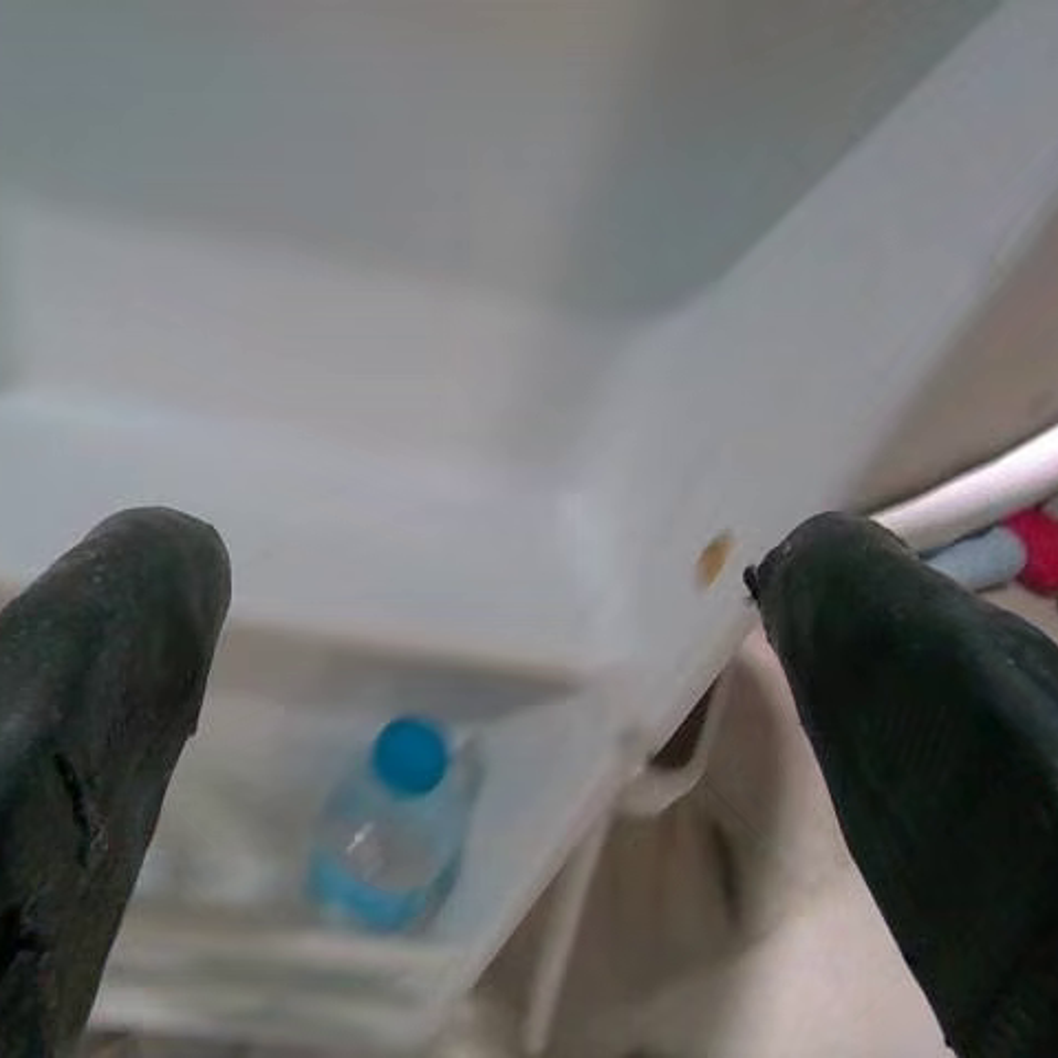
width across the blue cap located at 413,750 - 2.7 cm
